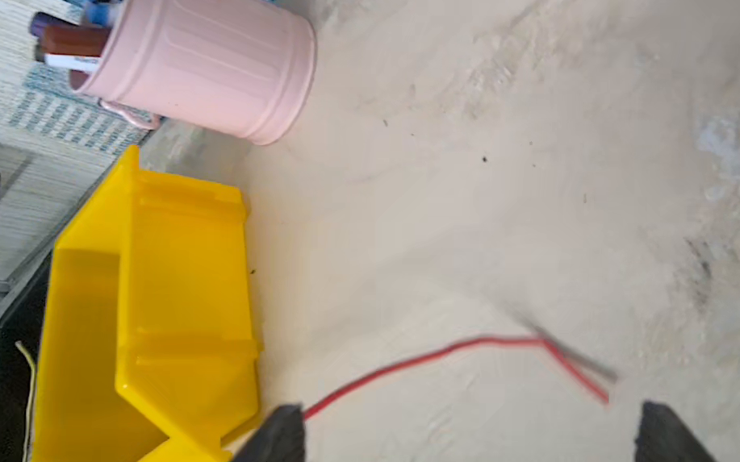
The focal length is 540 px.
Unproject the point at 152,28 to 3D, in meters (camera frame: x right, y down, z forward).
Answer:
(-0.115, -0.105, 0.309)

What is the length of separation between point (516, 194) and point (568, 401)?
7.8 cm

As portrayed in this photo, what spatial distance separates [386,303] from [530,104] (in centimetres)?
11.8

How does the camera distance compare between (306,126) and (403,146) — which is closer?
(403,146)

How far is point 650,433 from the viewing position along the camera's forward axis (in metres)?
0.088

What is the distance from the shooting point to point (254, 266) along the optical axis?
38.4 centimetres

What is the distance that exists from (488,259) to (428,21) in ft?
0.434

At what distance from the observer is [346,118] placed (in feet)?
1.094

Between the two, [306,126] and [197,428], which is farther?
[306,126]

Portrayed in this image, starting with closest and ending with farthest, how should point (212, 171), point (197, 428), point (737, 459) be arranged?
1. point (737, 459)
2. point (197, 428)
3. point (212, 171)

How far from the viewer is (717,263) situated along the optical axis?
0.164 metres

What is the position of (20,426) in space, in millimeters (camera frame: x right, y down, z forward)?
(-250, 128, 490)

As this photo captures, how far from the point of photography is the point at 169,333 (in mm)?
327

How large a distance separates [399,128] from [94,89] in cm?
16.9

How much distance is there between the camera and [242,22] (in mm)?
338

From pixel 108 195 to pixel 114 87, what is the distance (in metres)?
0.089

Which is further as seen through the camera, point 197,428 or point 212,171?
point 212,171

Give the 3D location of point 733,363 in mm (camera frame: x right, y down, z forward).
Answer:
(112, 39, 159)

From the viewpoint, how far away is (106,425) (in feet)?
1.315

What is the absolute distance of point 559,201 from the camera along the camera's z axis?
8.37 inches

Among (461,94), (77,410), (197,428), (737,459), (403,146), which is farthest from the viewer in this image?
(77,410)

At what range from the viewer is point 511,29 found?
0.243m

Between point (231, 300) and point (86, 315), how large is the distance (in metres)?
0.120
